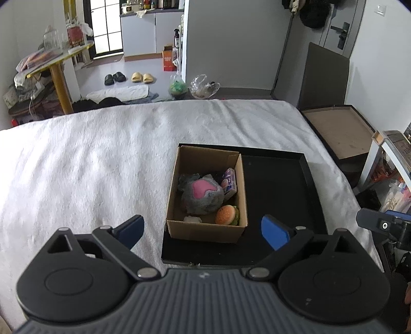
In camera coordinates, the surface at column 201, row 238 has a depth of thirty-six centimetres.
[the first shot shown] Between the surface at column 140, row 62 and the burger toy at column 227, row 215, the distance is two hundred fifty-two centimetres.
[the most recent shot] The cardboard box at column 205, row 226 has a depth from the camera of thirty-two centimetres.
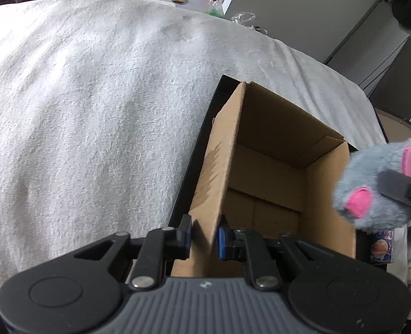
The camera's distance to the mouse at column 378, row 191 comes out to eleven centimetres.
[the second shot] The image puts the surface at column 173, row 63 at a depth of thirty-three centimetres.
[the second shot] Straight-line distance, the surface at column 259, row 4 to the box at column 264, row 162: one hundred thirty-two centimetres.
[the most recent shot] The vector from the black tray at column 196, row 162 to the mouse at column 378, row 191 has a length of seventeen centimetres.
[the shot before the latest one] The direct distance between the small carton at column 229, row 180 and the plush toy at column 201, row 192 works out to eight centimetres.
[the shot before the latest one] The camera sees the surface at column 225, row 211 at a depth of thirty-nine centimetres.
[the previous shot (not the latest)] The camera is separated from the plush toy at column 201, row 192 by thirty-nine centimetres.
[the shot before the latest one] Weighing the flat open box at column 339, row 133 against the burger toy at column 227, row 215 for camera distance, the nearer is the burger toy.
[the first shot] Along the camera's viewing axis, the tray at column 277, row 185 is fifty-one centimetres out.
